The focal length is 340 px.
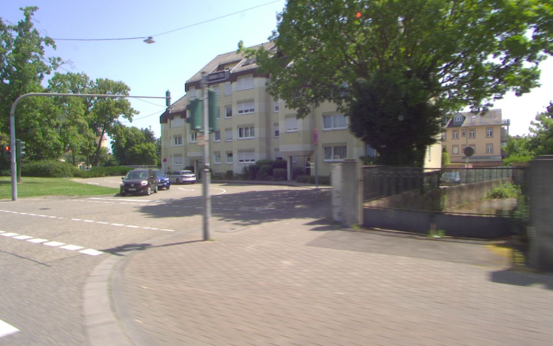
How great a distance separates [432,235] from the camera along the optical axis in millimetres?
6746

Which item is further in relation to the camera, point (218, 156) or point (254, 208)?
point (218, 156)

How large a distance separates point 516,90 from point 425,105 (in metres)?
5.09

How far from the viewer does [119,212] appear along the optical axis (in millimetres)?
12535

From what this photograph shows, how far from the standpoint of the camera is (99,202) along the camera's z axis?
1655cm

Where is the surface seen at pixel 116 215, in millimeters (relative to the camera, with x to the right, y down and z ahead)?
(-5433, 1390, 11526)

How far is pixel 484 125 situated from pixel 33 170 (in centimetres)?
8770

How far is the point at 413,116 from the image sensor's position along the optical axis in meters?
14.0

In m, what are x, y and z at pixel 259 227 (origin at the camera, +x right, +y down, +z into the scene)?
(-0.45, 1.36, 8.85)

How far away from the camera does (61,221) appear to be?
34.0 ft

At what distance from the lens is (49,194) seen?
68.0 feet

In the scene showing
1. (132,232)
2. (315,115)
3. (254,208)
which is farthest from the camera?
(315,115)

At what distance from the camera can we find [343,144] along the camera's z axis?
3008cm

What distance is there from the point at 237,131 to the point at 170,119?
715 inches

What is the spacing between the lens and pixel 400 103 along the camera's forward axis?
13.1 meters

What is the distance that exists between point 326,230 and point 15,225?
869cm

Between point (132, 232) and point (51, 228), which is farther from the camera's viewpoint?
point (51, 228)

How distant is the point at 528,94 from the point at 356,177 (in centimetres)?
1215

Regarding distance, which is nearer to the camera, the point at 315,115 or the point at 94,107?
the point at 315,115

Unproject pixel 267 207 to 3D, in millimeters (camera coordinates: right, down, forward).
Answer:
(-375, 1322, 13611)

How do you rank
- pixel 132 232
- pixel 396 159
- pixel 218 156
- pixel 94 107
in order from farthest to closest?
pixel 94 107 → pixel 218 156 → pixel 396 159 → pixel 132 232

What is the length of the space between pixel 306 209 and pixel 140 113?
2834 inches

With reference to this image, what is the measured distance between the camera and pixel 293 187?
2491cm
